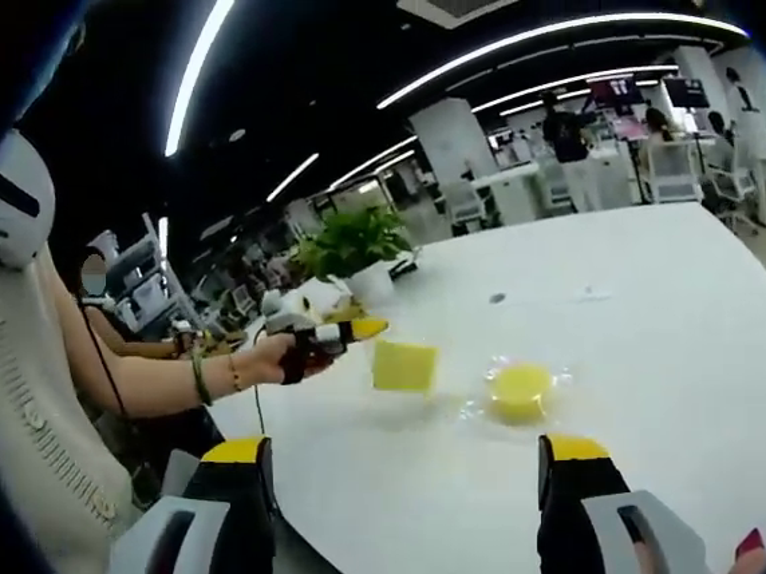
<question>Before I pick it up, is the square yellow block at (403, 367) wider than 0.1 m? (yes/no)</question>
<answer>no</answer>
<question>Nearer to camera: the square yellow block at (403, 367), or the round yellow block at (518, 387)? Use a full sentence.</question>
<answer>Looking at the square yellow block at (403, 367) and the round yellow block at (518, 387), the camera sits closer to the round yellow block.</answer>
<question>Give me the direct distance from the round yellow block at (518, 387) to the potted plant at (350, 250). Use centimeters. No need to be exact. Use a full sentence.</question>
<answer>distance from the round yellow block at (518, 387) to the potted plant at (350, 250) is roughly 62 cm</answer>
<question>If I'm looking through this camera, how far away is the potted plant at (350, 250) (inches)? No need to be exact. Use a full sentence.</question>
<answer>In this image, the depth of the potted plant at (350, 250) is roughly 31 in.</answer>
